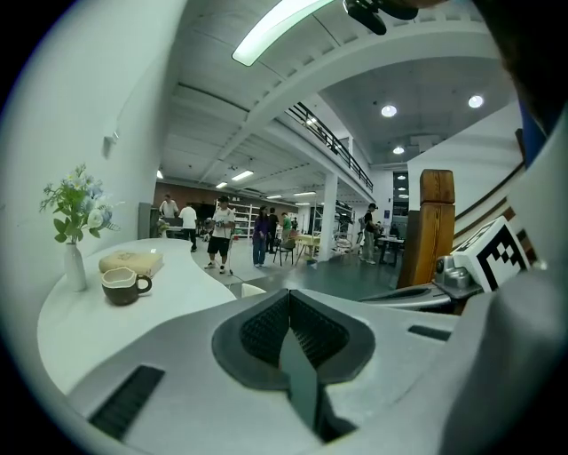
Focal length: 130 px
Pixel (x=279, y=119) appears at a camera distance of 187.6 centimeters.
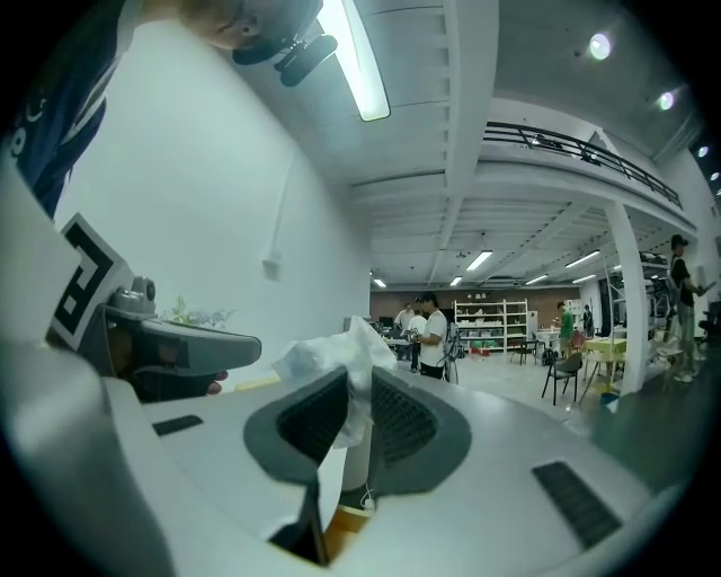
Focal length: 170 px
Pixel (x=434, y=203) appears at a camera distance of 213.3 centimeters.
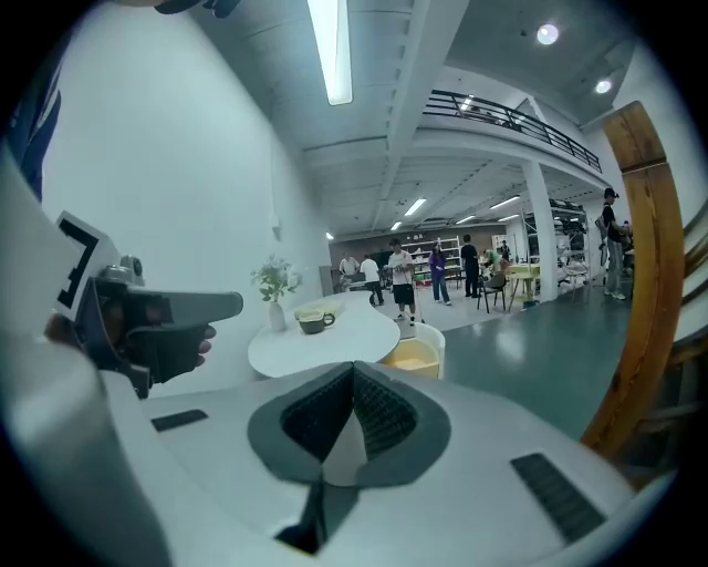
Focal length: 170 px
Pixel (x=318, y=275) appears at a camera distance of 196.3 centimeters.
